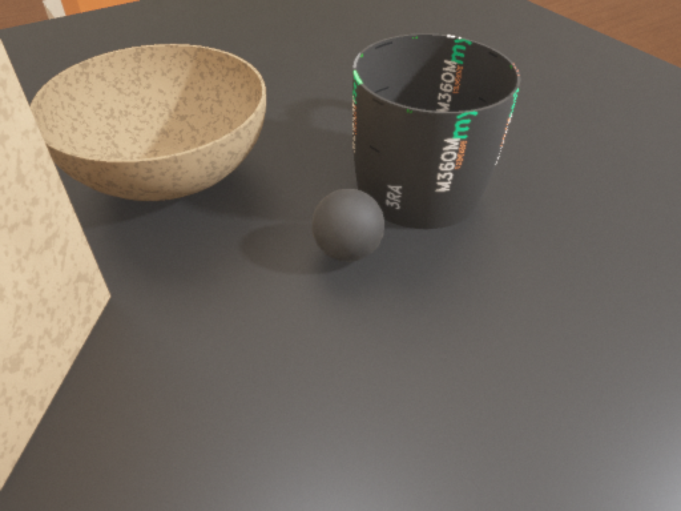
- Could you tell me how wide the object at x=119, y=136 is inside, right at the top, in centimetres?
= 13.0
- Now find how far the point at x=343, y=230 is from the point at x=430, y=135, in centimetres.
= 6.5
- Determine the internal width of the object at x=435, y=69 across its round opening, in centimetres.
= 8.7
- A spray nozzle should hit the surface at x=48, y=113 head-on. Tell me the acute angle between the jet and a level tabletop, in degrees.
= 11
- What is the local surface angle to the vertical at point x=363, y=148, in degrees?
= 3
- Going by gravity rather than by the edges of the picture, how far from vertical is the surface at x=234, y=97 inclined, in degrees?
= 30
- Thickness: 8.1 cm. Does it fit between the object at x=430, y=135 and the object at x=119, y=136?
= nope
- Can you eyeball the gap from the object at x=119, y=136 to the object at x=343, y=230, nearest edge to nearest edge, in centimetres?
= 5.5
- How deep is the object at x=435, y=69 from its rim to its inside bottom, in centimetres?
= 7.9
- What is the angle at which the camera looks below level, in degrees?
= 45
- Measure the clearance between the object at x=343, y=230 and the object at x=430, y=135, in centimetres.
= 1.3
